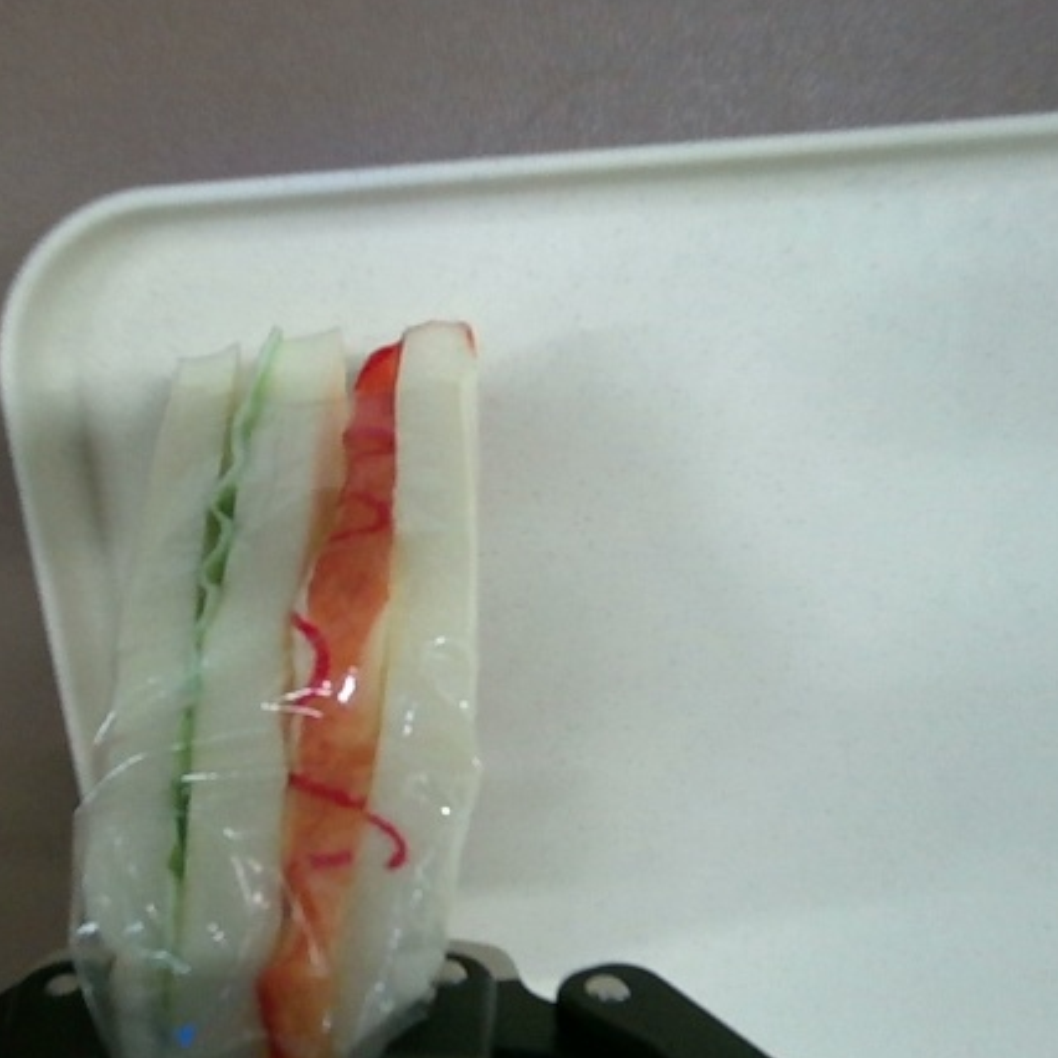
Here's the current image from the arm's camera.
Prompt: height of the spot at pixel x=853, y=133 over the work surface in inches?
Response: 0.0 inches

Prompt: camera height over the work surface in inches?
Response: 7.7 inches

